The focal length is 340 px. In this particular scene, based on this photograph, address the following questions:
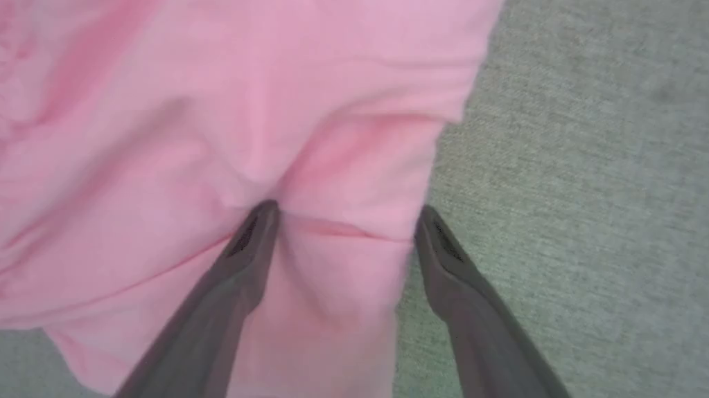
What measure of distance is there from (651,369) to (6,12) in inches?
8.70

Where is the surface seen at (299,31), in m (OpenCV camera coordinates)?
(-0.015, -0.047, 0.093)

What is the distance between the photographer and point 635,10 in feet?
0.316

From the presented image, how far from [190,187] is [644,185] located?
13.0cm

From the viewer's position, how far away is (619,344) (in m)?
0.102

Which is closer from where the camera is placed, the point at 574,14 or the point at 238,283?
the point at 238,283

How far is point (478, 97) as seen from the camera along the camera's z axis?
0.099 metres

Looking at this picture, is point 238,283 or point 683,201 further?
point 683,201

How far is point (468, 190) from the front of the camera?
0.100 meters

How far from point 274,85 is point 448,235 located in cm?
6.3

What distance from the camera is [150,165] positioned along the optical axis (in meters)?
0.100

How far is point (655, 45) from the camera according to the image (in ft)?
0.317

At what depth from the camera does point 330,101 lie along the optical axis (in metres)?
0.094

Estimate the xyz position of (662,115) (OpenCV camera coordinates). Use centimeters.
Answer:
(8.6, -2.3, 9.7)

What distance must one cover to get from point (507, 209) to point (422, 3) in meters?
0.061

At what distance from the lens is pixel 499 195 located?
0.329 ft

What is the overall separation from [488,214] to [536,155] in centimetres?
2.1

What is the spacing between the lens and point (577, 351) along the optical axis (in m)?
0.102

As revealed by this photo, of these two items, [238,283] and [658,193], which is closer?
[238,283]

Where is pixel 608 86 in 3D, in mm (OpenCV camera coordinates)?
(71, -31, 97)

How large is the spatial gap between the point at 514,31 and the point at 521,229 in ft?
0.184
